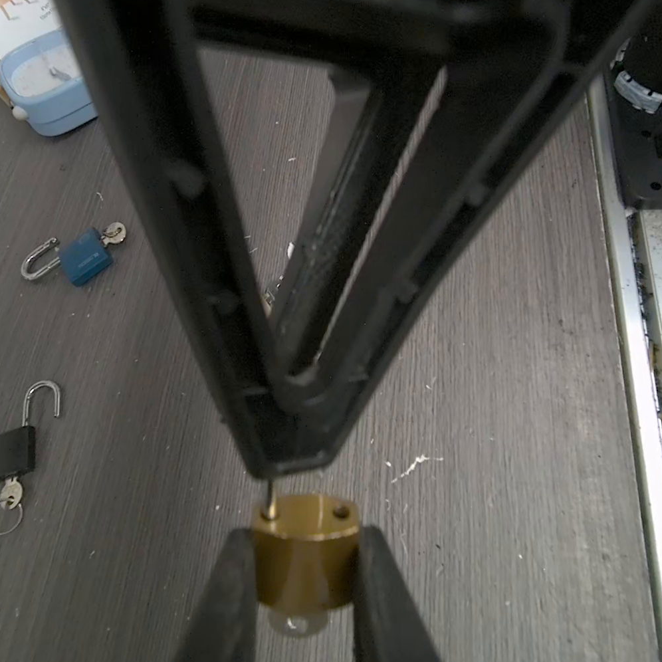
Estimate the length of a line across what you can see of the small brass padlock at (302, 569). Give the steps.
Actual span ≈ 2.7 cm
Edge pixels: (296, 636), (309, 494)
Span in the image = sqrt((309 - 296)^2 + (636 - 494)^2) = 143 px
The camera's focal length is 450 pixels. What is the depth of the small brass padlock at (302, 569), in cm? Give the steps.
Distance = focal length * actual span / span in the image = 450 * 2.7 / 143 = 8.5 cm
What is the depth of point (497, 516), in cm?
24.2
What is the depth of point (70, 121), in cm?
42.6
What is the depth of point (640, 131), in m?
0.30
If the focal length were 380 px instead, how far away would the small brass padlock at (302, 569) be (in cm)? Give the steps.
Distance = focal length * actual span / span in the image = 380 * 2.7 / 143 = 7.2 cm
